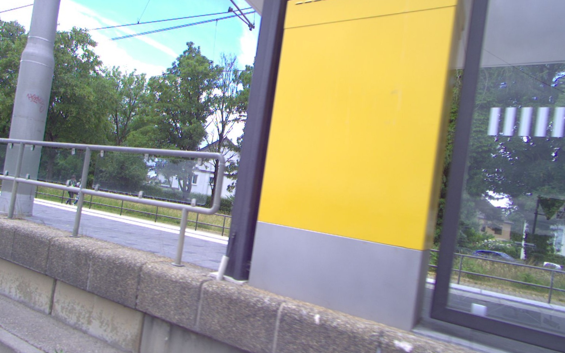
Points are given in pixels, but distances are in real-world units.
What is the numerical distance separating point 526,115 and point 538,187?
1688cm

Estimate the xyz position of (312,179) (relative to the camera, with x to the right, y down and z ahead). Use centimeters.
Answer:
(20, 2, 254)

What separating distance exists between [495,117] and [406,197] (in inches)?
23.4

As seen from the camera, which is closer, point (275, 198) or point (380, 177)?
point (380, 177)

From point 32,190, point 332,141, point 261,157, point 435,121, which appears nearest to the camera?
point 435,121

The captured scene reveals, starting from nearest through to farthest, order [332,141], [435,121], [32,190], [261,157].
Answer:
[435,121], [332,141], [261,157], [32,190]

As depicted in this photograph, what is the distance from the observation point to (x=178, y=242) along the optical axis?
4.41m

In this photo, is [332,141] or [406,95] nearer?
[406,95]

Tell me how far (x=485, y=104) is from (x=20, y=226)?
4.32 meters

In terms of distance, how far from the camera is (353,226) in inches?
93.1

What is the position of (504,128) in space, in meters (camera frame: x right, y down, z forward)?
(1.19, -0.24, 2.15)

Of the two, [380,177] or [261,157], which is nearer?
[380,177]

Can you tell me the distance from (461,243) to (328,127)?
102 centimetres

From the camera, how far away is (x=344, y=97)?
251 cm

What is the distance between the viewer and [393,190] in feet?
7.57

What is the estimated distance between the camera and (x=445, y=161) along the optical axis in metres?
2.35

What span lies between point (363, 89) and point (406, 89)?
264 millimetres

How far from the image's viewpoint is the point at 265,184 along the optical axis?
2813 mm

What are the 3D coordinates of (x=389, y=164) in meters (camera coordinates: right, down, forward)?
(0.64, -0.06, 2.34)

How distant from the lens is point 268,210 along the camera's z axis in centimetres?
265

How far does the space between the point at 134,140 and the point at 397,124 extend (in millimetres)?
29673

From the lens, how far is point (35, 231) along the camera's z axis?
3.63 meters

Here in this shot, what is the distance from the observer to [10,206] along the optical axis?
4.12 metres
